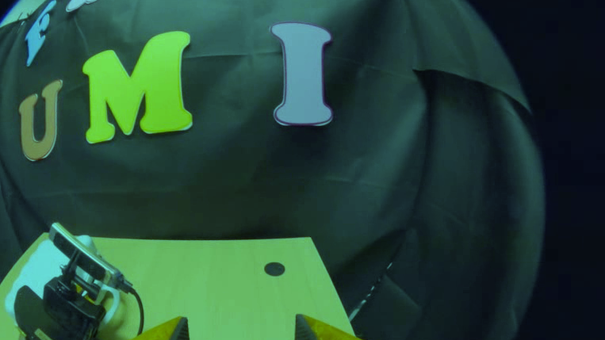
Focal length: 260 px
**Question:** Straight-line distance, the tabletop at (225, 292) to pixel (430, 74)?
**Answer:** Approximately 39.7 in

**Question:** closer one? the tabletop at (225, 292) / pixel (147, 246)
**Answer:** The tabletop at (225, 292)

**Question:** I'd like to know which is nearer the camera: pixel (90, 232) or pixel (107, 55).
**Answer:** Pixel (107, 55)

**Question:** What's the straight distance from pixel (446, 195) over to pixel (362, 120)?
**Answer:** Approximately 15.4 in

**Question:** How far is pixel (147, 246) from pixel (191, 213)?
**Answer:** Approximately 7.4 in

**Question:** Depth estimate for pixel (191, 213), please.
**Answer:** Approximately 26.5 in

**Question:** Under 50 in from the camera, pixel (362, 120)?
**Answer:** Yes

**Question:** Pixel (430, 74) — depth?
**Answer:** Approximately 29.8 in

